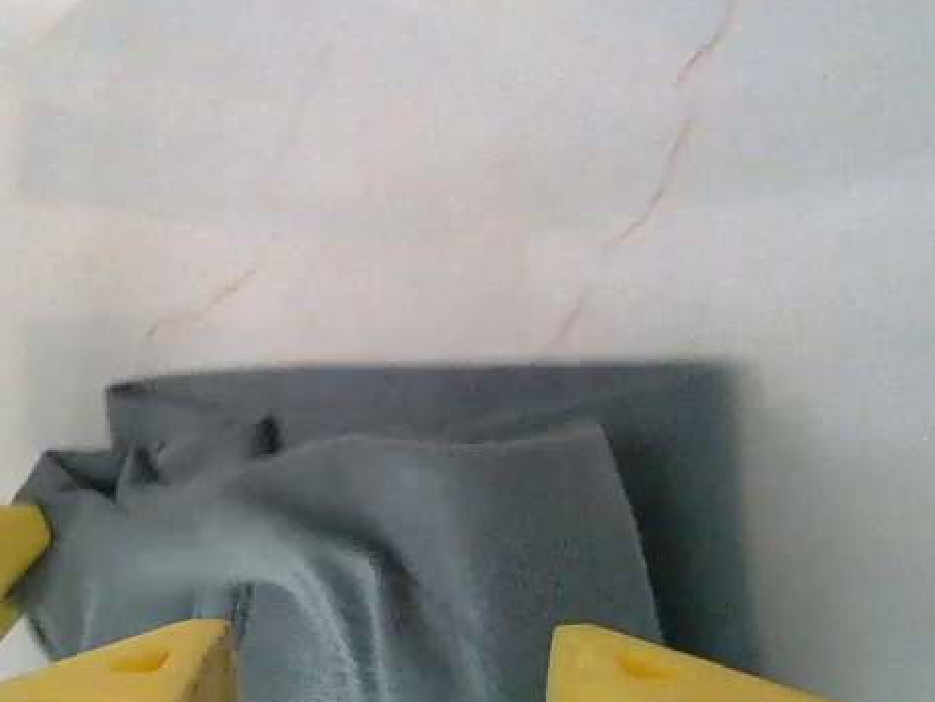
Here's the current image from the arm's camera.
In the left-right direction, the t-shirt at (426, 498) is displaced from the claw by 0.7 cm right.
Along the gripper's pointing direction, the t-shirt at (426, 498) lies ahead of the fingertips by 5.5 cm.
